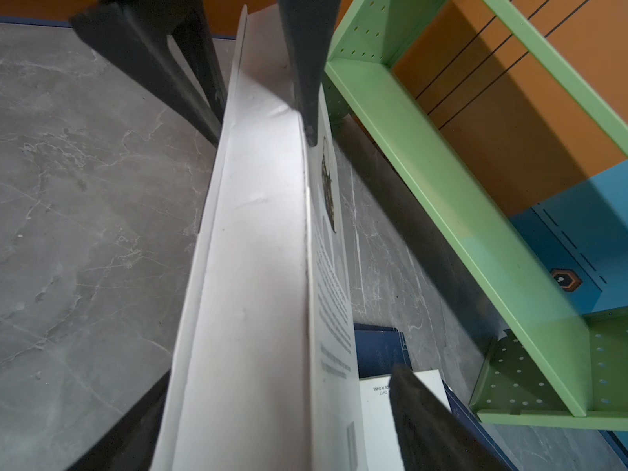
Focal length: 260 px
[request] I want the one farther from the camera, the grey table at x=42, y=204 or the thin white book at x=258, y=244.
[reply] the grey table
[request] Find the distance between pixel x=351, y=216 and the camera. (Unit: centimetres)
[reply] 44.7 cm
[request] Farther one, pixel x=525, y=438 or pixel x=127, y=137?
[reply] pixel x=525, y=438
